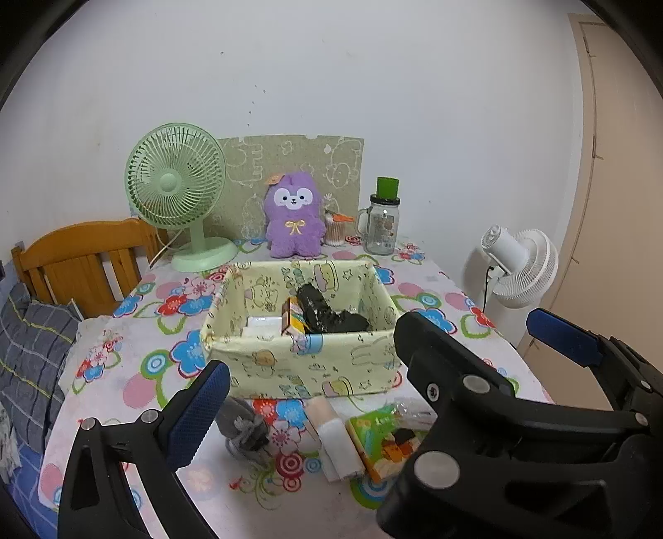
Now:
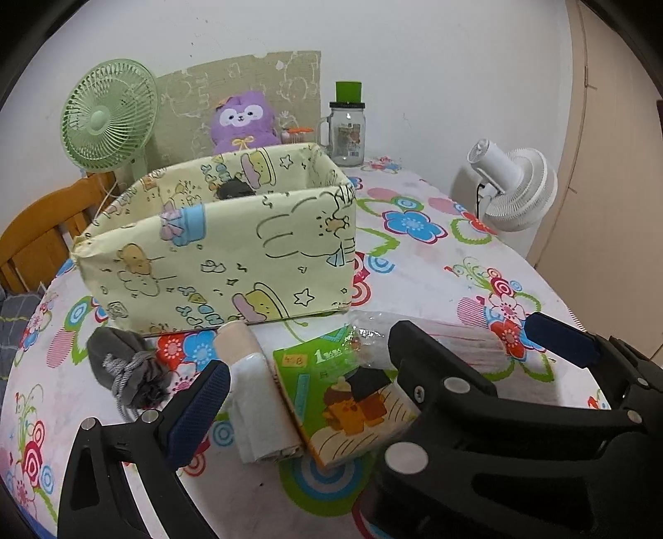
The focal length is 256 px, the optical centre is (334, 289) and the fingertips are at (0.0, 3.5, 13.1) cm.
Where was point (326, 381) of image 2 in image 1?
[382, 435]
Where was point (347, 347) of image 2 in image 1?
[393, 417]
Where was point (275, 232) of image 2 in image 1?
[361, 353]
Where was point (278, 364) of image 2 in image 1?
[353, 425]
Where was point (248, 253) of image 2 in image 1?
[341, 362]
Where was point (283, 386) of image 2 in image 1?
[356, 437]
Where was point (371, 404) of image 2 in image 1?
[405, 447]
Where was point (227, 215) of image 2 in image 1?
[336, 344]
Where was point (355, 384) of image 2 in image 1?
[397, 437]
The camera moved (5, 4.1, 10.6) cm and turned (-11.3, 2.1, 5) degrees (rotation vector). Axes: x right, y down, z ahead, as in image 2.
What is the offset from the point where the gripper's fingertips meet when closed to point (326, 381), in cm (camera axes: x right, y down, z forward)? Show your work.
Match in image 1: (382, 435)
Lens distortion: too large to triangulate
Estimated depth ≈ 12.6 cm
Right of the camera ≈ -0.4 cm
Down from the camera ≈ 4.8 cm
Offset = (right, down, depth) − fingertips = (-0.4, 4.8, 12.6) − (0.0, 3.5, 13.1) = (-0.4, 1.3, -0.5) cm
Between the fingers? maybe
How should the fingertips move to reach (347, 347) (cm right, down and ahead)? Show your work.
Match in image 1: (393, 417)
Lens distortion: too large to triangulate
Estimated depth ≈ 14.2 cm
Right of the camera = (x − centre x) × depth ÷ focal length = (347 − 334) × 14.2 ÷ 256 = 0.7 cm
Down from the camera = (y − centre y) × depth ÷ focal length = (347 − 289) × 14.2 ÷ 256 = 3.2 cm
Offset = (right, down, depth) − fingertips = (0.7, 3.2, 14.2) − (0.0, 3.5, 13.1) = (0.7, -0.3, 1.1) cm
Between the fingers? maybe
